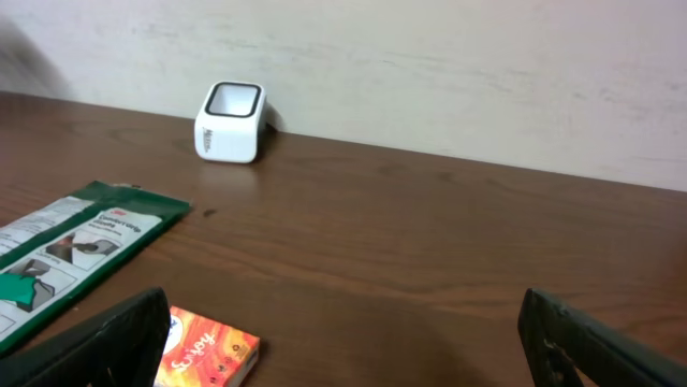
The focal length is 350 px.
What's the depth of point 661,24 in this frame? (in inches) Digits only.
18.2
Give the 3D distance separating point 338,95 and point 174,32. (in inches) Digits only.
11.4
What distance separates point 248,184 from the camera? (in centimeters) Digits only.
46.2
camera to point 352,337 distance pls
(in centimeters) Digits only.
27.8
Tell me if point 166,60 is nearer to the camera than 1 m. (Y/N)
Y
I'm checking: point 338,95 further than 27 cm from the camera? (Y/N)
Y
